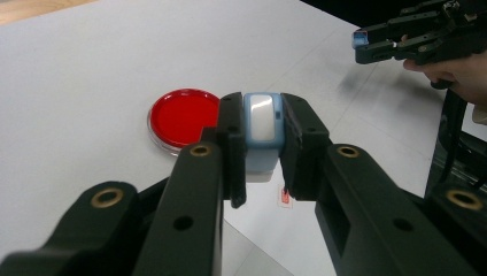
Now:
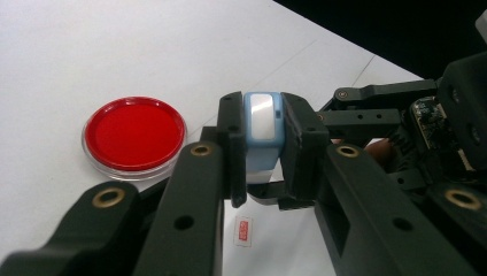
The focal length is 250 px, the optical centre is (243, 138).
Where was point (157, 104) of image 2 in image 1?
[206, 95]
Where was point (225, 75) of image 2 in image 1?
[255, 67]
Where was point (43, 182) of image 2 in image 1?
[121, 159]
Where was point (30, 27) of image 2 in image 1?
[89, 35]
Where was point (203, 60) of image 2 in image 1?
[235, 55]
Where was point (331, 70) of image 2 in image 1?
[351, 59]
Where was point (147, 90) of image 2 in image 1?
[191, 83]
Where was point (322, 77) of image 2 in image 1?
[342, 65]
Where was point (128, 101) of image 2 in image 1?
[182, 92]
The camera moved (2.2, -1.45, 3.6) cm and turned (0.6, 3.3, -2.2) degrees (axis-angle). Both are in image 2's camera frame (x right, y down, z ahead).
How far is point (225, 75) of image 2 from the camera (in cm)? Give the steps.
Match in image 1: (255, 67)
Lens distortion: small
Without the rotation = (255, 67) rotated by (-0.6, -3.3, 2.2) degrees = (243, 70)
Disparity in x = 243 − 225 = 18 px
Pixels from centre = 243 − 243 = 0 px
Depth = (focal length × move right − pixels from centre × move ahead) / disparity = (250 × 2.2 − 0 × 3.6) / 18 = (550 − 0) / 18 = 550 / 18 = 30.6 cm
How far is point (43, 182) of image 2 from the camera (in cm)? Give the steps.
Match in image 1: (121, 159)
Lens distortion: small
Without the rotation = (121, 159) rotated by (-0.6, -3.3, 2.2) degrees = (102, 157)
Disparity in x = 102 − 43 = 59 px
Pixels from centre = 102 − 243 = -141 px
Depth = (focal length × move right − pixels from centre × move ahead) / disparity = (250 × 2.2 − (-141) × 3.6) / 59 = (550 − (-507.6)) / 59 = 1057.6 / 59 = 17.9 cm
